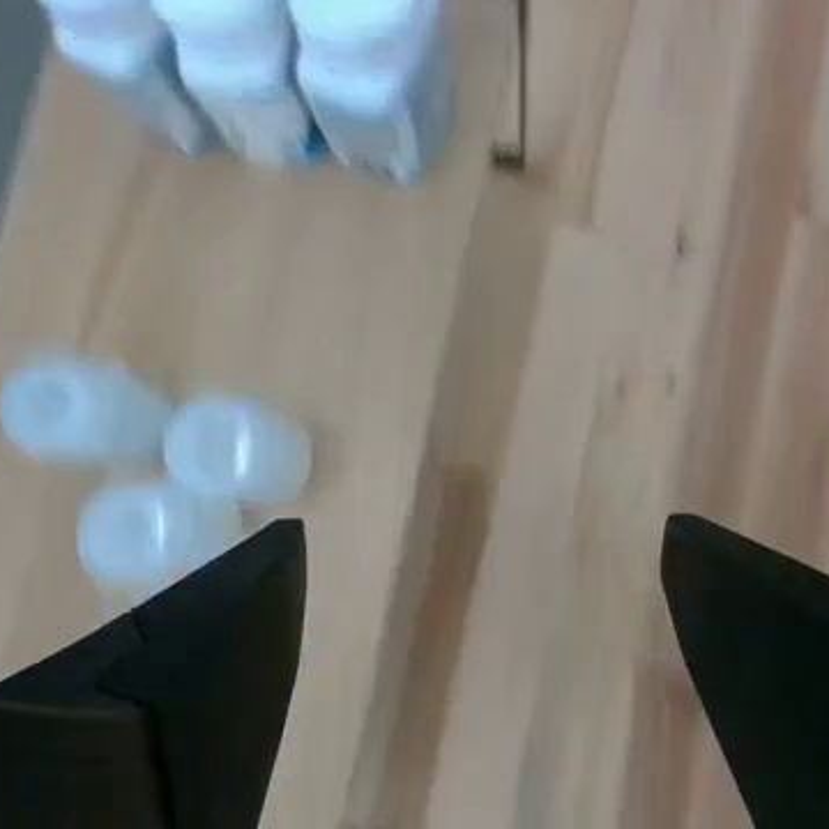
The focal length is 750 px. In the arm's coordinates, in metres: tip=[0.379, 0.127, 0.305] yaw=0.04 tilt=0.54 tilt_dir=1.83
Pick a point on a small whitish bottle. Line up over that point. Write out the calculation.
Small whitish bottle: at (374, 67)
Spot straight below the gripper: (508, 557)
Gap right in the picture ≈ -0.034 m
Gap up in the picture ≈ 0.148 m
Picture right, in the arm's axes = (cos(yaw), sin(yaw)) = (cos(0.04), sin(0.04)) = (0.999, 0.040)
Picture up, in the arm's axes = (-sin(yaw), cos(yaw)) = (-0.040, 0.999)
Move = gap right × picture right + gap up × picture up = -0.034 × (0.999, 0.040) + 0.148 × (-0.040, 0.999) = (-0.040, 0.146) m
Goal = tip + move = (0.379, 0.127) + (-0.040, 0.146) = (0.339, 0.273) m
Length of the move = √((-0.040)² + 0.146²) = 0.151 m
Lined up before moving (within 0.02 m)? 0.151 ≥ 0.02, so no
